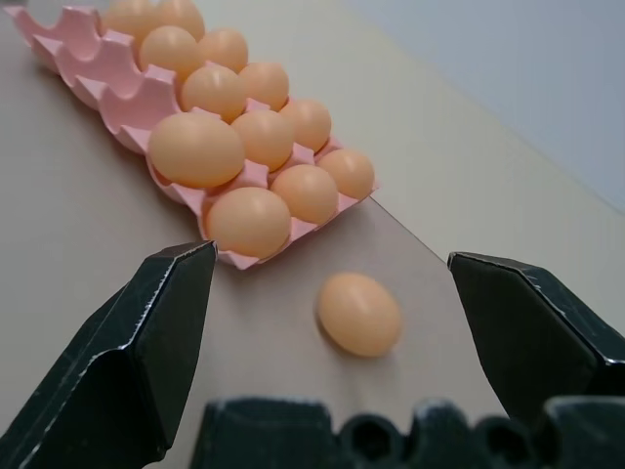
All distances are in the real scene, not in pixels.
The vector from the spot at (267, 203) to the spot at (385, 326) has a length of 9 centimetres.
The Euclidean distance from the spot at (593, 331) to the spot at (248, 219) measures 15 centimetres.
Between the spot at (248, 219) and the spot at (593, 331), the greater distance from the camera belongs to the spot at (248, 219).
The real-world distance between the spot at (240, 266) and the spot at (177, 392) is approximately 12 centimetres.
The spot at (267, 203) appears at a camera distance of 20 centimetres.
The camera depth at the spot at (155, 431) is 6 centimetres.
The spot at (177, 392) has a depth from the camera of 7 centimetres.
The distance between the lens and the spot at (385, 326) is 19 centimetres.
